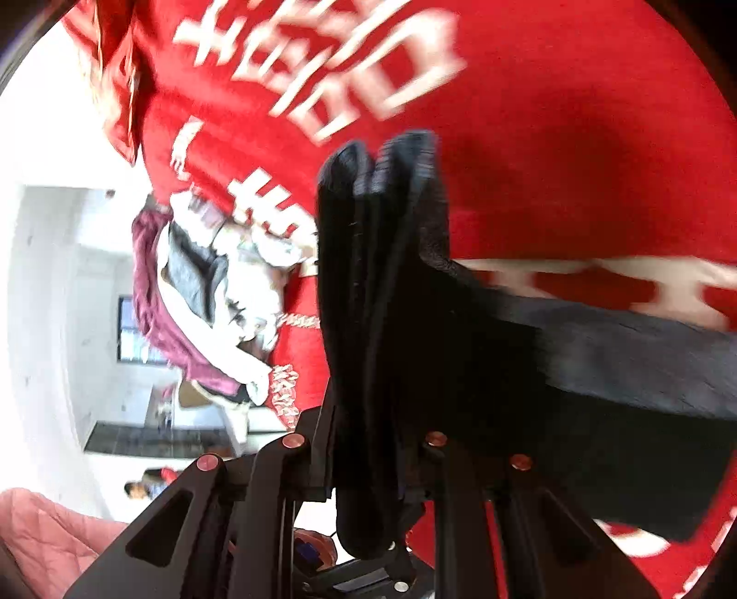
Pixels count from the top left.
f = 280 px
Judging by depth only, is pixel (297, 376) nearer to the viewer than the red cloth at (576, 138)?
No.
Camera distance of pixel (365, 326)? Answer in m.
About 0.088 meters.
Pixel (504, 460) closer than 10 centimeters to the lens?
Yes.
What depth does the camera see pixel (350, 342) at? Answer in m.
About 0.088 meters.
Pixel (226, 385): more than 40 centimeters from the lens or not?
Yes.
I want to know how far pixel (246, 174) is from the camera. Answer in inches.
About 17.4 inches.
